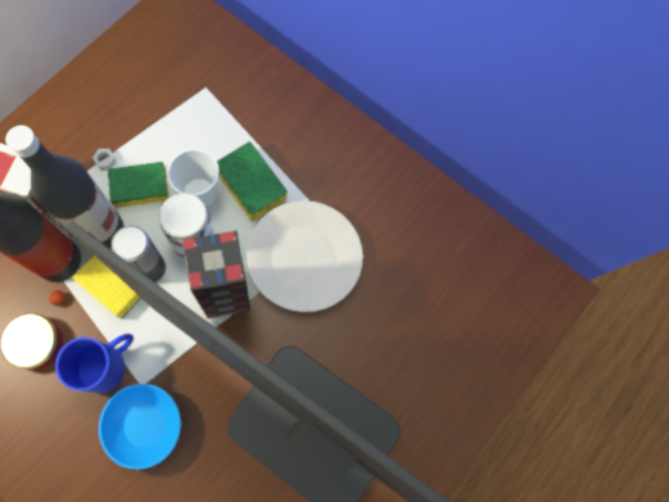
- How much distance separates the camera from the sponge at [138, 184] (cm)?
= 83.1
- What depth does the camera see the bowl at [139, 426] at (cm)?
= 74.2
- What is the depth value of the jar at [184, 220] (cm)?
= 73.5
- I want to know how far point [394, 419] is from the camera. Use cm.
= 79.2
